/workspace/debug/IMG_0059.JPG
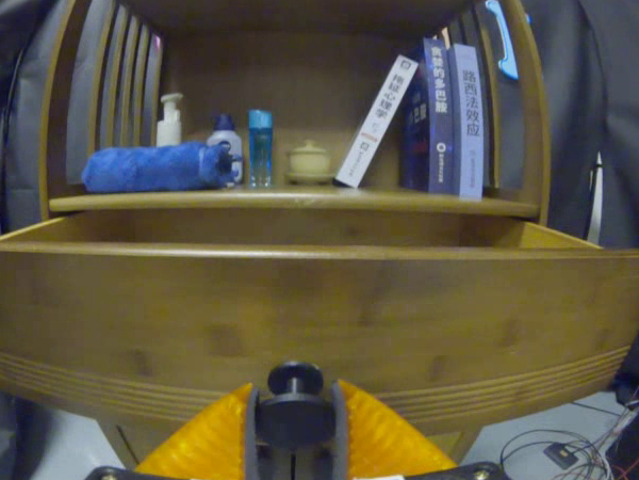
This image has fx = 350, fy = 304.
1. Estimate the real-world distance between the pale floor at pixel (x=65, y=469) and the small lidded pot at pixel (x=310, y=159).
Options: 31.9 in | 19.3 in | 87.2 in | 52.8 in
31.9 in
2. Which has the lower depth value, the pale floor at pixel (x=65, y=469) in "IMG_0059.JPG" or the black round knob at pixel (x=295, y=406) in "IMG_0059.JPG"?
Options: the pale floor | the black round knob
the black round knob
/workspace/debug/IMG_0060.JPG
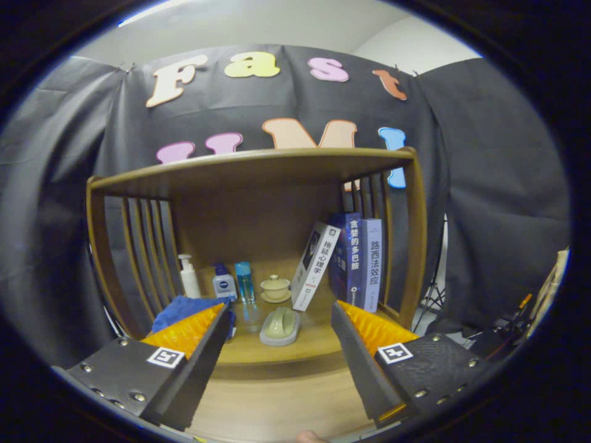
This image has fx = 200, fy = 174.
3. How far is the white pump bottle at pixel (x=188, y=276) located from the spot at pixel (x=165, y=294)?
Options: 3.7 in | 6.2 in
3.7 in
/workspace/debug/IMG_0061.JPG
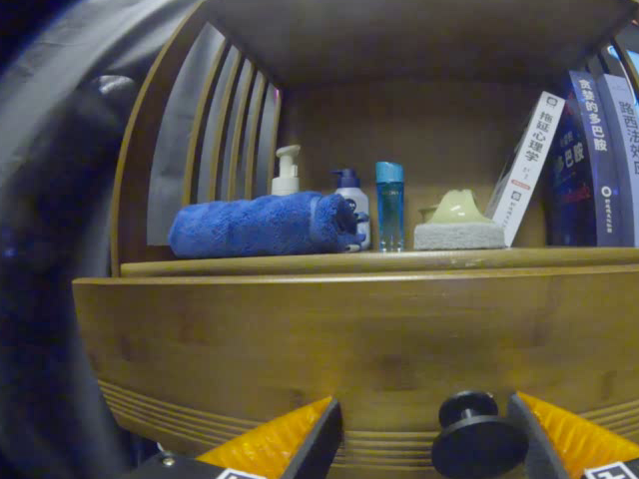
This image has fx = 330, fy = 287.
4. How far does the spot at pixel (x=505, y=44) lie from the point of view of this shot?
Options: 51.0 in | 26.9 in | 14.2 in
14.2 in
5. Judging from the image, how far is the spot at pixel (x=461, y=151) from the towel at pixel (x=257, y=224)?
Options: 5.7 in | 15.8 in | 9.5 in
15.8 in
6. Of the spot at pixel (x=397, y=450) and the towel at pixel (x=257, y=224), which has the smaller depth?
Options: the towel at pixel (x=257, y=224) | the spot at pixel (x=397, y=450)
the spot at pixel (x=397, y=450)
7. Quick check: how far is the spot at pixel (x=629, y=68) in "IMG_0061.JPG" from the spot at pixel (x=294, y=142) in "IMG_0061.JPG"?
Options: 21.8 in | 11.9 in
21.8 in
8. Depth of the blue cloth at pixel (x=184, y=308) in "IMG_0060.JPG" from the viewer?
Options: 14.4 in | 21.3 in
14.4 in
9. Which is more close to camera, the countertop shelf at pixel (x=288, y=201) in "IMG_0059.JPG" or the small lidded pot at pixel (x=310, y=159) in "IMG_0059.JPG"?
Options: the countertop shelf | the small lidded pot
the countertop shelf
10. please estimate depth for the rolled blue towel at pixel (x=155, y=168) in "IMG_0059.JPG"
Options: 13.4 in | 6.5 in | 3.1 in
13.4 in
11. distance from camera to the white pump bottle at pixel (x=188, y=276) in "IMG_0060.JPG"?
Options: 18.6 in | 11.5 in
18.6 in
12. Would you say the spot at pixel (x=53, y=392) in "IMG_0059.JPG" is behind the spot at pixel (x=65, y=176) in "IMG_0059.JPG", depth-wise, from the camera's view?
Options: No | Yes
No
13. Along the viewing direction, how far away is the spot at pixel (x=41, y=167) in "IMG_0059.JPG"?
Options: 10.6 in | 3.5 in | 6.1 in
10.6 in
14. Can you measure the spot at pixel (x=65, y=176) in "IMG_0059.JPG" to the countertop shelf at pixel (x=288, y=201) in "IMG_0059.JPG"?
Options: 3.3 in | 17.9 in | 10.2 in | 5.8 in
10.2 in
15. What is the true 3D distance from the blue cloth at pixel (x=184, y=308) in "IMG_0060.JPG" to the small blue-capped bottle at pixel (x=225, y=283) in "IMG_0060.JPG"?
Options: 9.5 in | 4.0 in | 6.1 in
6.1 in
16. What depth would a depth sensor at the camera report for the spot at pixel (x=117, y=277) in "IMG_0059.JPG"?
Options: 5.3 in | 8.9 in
5.3 in
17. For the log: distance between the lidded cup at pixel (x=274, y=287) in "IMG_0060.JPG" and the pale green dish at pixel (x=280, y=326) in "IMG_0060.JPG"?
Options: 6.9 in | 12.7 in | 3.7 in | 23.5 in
6.9 in
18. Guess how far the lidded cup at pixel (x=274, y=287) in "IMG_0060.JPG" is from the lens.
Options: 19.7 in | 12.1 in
19.7 in
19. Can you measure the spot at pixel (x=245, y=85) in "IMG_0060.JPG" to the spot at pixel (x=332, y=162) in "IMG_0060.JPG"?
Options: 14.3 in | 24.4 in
24.4 in
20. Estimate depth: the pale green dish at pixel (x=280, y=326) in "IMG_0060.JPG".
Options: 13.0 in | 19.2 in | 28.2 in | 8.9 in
13.0 in
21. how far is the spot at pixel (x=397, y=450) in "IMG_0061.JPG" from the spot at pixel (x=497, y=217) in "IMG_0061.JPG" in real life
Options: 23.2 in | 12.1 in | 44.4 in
12.1 in
